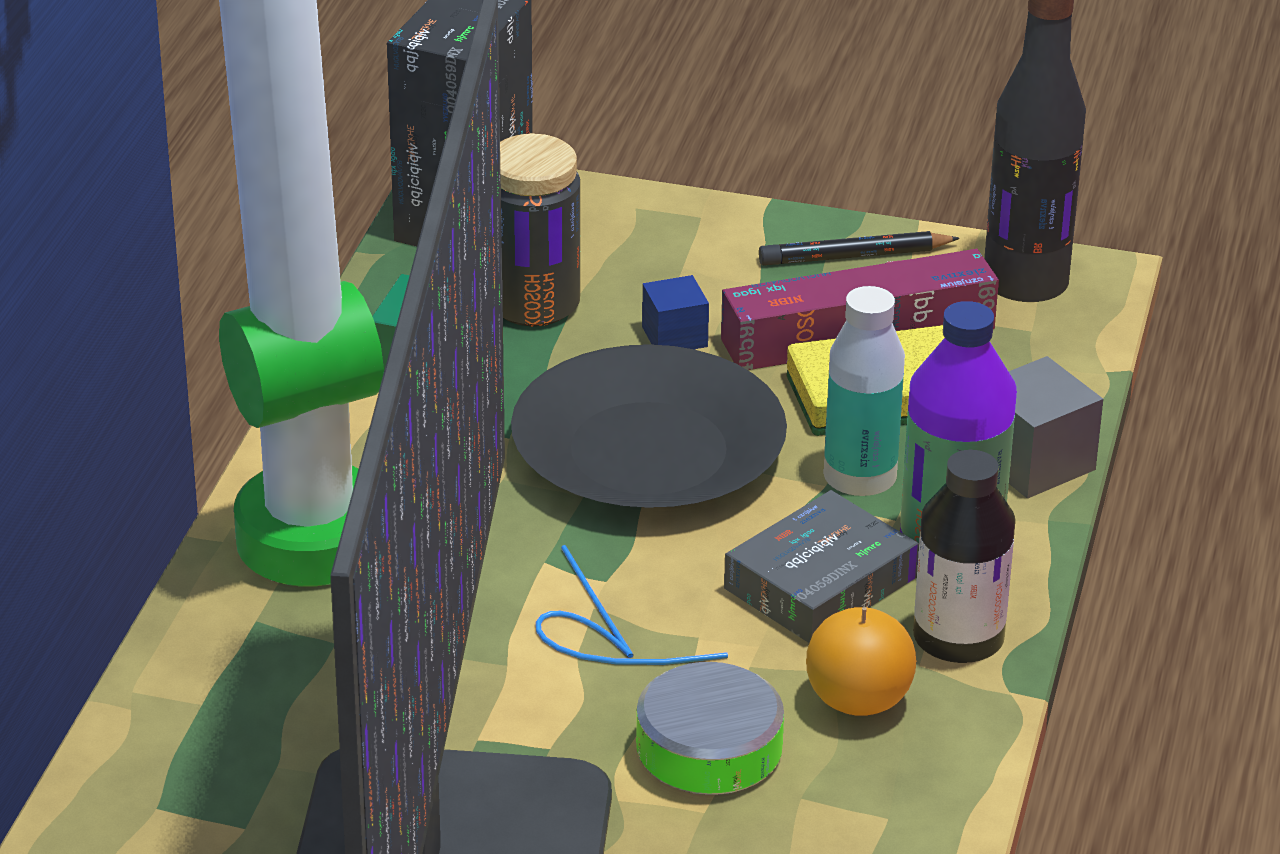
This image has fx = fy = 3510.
> How far does the camera sit from point [969, 366]?
A: 9.5 meters
B: 4.5 meters
C: 2.1 meters
C
> What is the distance between the camera and the box at [822, 296]?
A: 2.4 meters
B: 1.3 meters
C: 0.7 meters
A
> What's the range from the camera to the can at [709, 728]?
A: 2.0 meters
B: 4.6 meters
C: 3.0 meters
D: 1.3 meters
A
> Any idea how far the can at [709, 728] is from the bottle at [1037, 162]?
A: 1.0 meters
B: 1.9 meters
C: 3.6 meters
D: 0.5 meters
D
> how far away is the marker at [852, 247] from the box at [822, 296]
A rough figure will do.
0.1 meters
